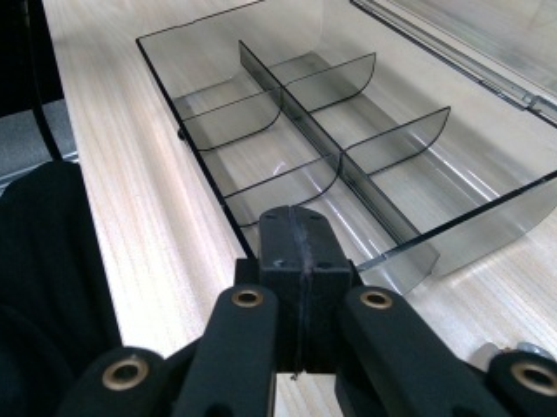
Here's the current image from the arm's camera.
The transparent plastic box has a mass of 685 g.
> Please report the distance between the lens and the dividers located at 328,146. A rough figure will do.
8 inches
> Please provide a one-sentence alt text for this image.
A black robotic gripper is positioned in front of an empty, transparent, divided box on a light wood-grain table.
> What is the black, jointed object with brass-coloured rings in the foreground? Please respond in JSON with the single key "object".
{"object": "gripper"}
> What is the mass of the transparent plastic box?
The transparent plastic box has a mass of 685 g.
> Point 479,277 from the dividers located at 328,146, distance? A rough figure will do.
4 inches
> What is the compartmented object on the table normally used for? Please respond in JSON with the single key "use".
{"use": "storing and sorting small items"}
